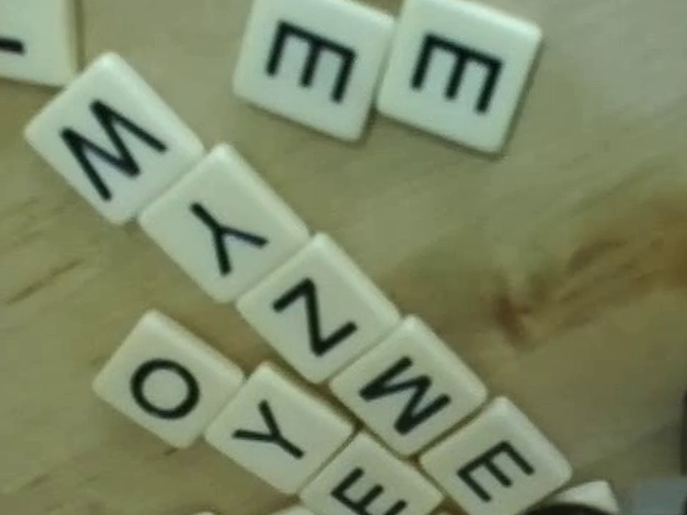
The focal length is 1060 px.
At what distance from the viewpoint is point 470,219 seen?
0.524 feet

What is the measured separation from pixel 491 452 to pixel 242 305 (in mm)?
46

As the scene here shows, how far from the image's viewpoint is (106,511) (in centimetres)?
19.8

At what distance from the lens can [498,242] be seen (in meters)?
0.160

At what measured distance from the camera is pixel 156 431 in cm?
18.3

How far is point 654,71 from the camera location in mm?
145

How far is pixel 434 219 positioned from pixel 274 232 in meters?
0.024

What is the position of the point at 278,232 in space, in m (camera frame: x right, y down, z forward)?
(-0.009, -0.004, 0.163)

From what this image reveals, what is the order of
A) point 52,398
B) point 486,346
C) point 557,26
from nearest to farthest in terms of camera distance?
point 557,26 → point 486,346 → point 52,398

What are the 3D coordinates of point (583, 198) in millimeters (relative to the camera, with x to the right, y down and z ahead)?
(35, -9, 155)

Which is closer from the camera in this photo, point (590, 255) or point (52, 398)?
point (590, 255)

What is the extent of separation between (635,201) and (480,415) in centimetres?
4.3

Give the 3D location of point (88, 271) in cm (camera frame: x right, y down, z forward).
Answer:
(-3.9, 0.3, 17.8)

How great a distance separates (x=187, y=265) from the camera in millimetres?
168

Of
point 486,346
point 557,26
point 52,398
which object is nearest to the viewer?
point 557,26

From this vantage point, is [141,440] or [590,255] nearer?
[590,255]

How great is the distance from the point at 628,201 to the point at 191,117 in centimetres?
6.5

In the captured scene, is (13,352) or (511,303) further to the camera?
(13,352)

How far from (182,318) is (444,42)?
2.51 inches

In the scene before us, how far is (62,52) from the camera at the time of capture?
159 millimetres

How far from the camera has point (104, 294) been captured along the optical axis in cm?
17.9

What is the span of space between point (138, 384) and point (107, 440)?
0.057ft

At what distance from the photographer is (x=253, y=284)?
167mm
